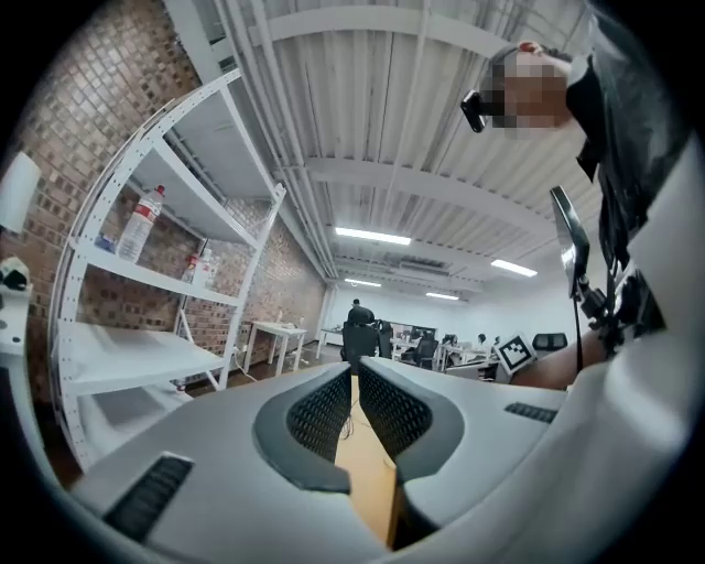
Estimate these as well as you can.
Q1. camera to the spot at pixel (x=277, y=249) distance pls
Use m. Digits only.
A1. 2.355

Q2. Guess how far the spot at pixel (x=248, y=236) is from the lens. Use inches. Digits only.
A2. 36.7

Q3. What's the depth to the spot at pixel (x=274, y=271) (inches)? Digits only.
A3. 94.7

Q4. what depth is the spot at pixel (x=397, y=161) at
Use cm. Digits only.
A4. 141.8

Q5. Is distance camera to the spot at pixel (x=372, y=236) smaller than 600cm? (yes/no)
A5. yes

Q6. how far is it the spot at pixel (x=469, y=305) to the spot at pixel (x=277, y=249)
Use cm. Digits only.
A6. 512.7

